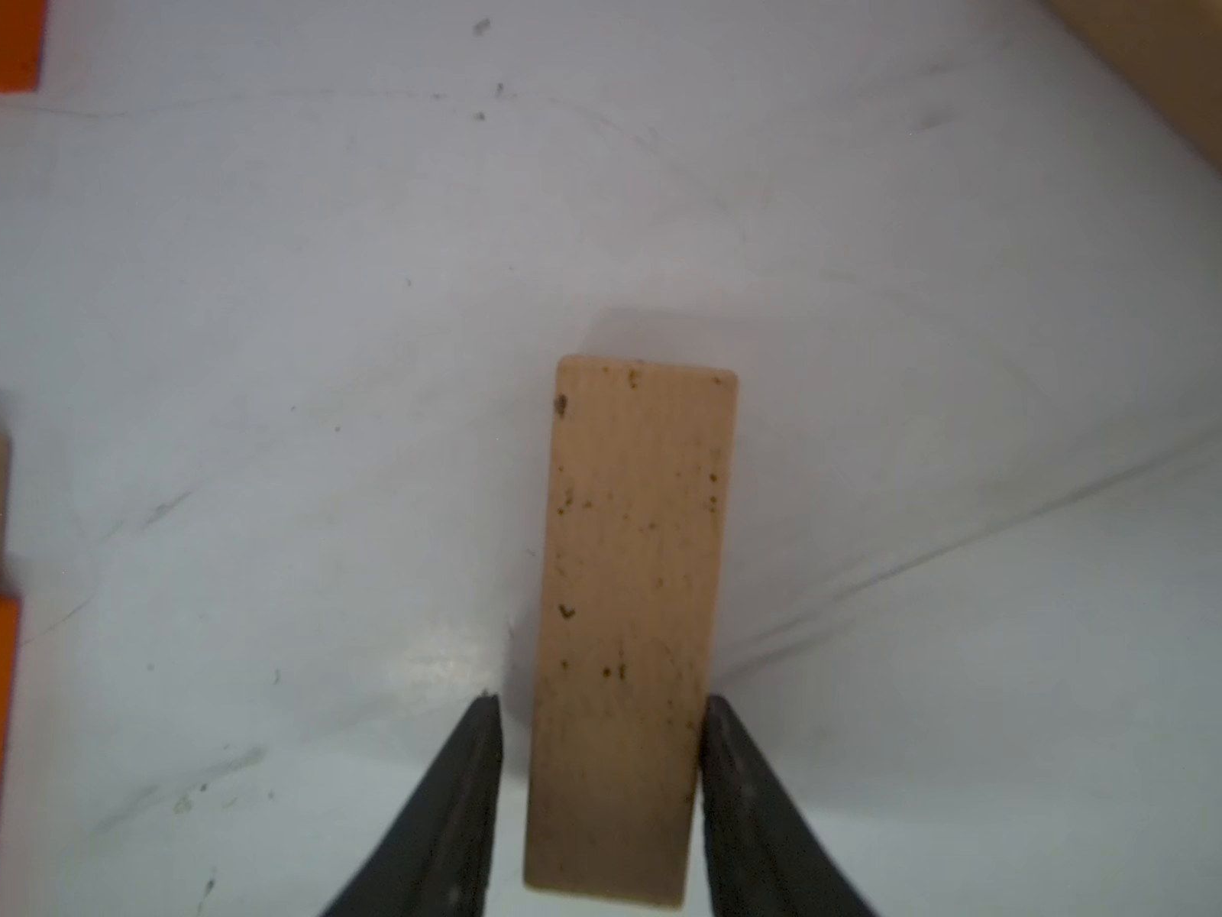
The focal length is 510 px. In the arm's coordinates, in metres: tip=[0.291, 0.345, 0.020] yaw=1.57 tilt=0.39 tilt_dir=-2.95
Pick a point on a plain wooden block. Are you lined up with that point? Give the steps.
Plain wooden block: at (589, 772)
Where the gripper would land: (597, 732)
Error right in the image ≈ 0.000 m
Error up in the image ≈ 0.003 m
Image right, in the arm's axes = (cos(yaw), sin(yaw)) = (cos(1.57), sin(1.57)) = (0.001, 1.000)
Image up, in the arm's axes = (-sin(yaw), cos(yaw)) = (-1.000, 0.001)
Move = error right × image right + error up × image up = 0.000 × (0.001, 1.000) + 0.003 × (-1.000, 0.001) = (-0.003, 0.000) m
New position = tip + move = (0.291, 0.345) + (-0.003, 0.000) = (0.288, 0.345) m
Distance to move = √((-0.003)² + 0.000²) = 0.003 m
Lined up (within 0.02 m)? 0.003 < 0.02, so yes
